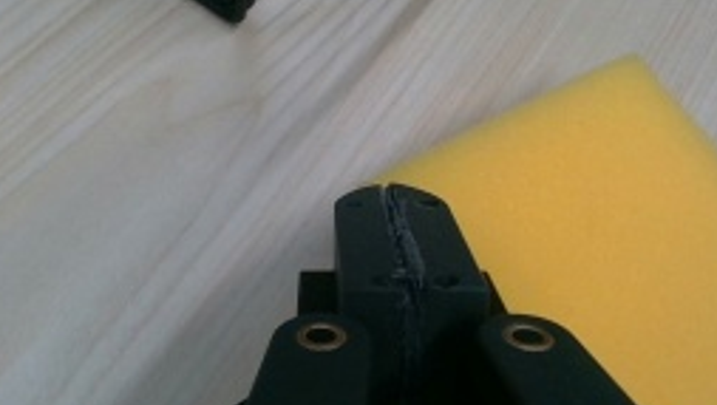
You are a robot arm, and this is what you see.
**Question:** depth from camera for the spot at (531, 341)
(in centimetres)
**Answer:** 7.5 cm

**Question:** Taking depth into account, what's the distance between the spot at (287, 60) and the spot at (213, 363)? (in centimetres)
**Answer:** 7.9 cm

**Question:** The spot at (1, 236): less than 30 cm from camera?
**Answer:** yes

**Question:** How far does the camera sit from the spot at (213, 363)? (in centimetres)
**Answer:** 12.6 cm

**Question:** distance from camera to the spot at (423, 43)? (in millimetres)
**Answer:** 167 mm

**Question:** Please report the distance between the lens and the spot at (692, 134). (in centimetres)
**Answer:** 16.1 cm

